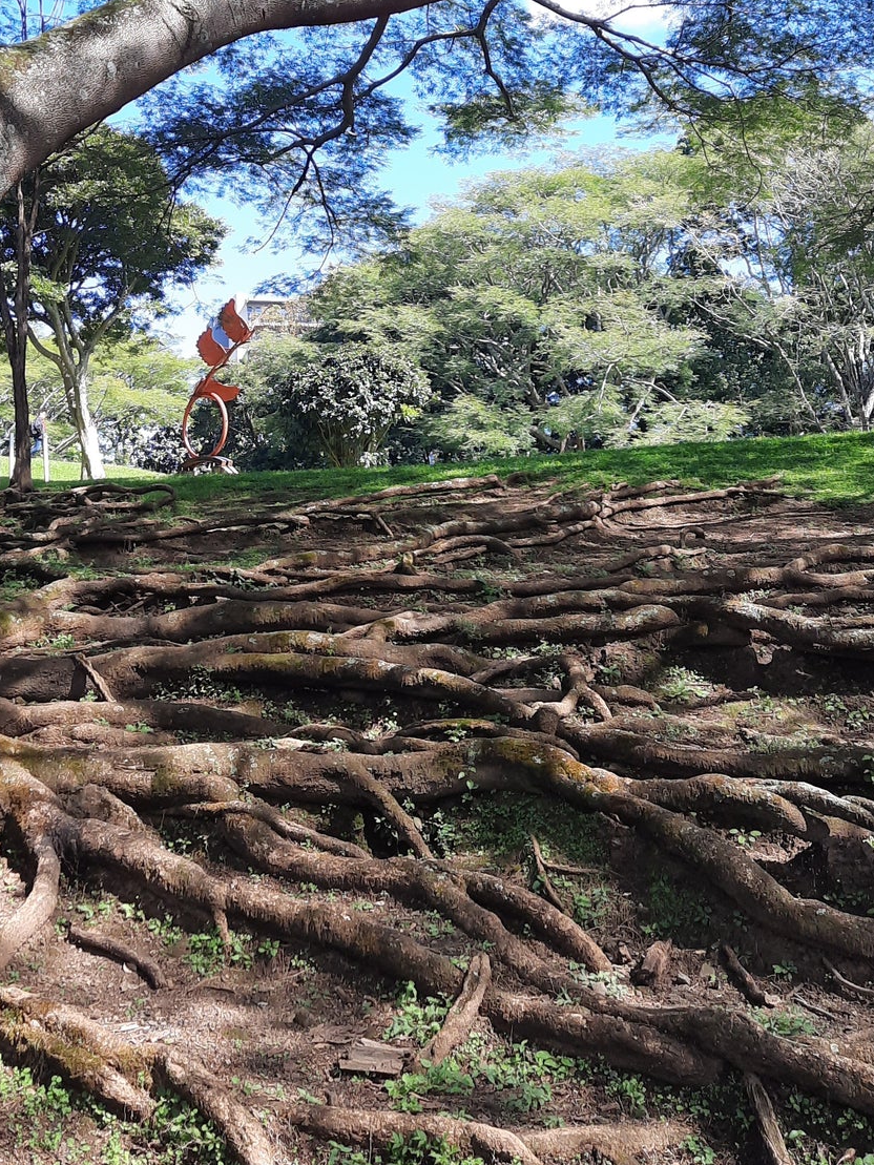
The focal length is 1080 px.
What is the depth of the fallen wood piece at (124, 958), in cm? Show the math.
Edge pixels: (68, 926), (167, 982)
Actual span ≈ 29.1 cm
Span in the image = √((167 − 68)² + (982 − 926)²) = 114 px
Depth = focal length × actual span / span in the image = 1080 × 29.1 / 114 = 275.7 cm
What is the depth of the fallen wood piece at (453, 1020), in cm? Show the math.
Edge pixels: (486, 953), (423, 1066)
Actual span ≈ 28.9 cm
Span in the image = √((486 − 423)² + (1066 − 953)²) = 129 px
Depth = focal length × actual span / span in the image = 1080 × 28.9 / 129 = 242.0 cm
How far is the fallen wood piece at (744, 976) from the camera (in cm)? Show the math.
Edge pixels: (719, 946), (774, 1007)
Actual span ≈ 19.8 cm
Span in the image = √((774 − 719)² + (1007 − 946)²) = 82 px
Depth = focal length × actual span / span in the image = 1080 × 19.8 / 82 = 260.8 cm
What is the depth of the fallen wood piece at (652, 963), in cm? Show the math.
Edge pixels: (657, 939), (657, 993)
Actual span ≈ 13.2 cm
Span in the image = 993 − 939 = 54 px
Depth = focal length × actual span / span in the image = 1080 × 13.2 / 54 = 264.0 cm
